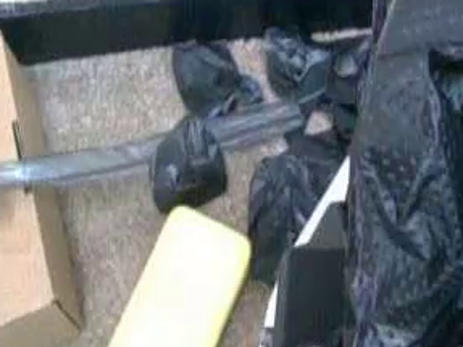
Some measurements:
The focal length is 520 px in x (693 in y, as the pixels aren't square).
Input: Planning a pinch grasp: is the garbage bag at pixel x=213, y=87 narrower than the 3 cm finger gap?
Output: No
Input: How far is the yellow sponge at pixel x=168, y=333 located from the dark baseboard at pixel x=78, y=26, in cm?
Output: 22.7 cm
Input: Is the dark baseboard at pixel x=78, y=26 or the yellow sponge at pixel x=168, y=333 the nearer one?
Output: The yellow sponge
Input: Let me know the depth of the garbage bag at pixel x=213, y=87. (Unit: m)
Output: 0.471 m
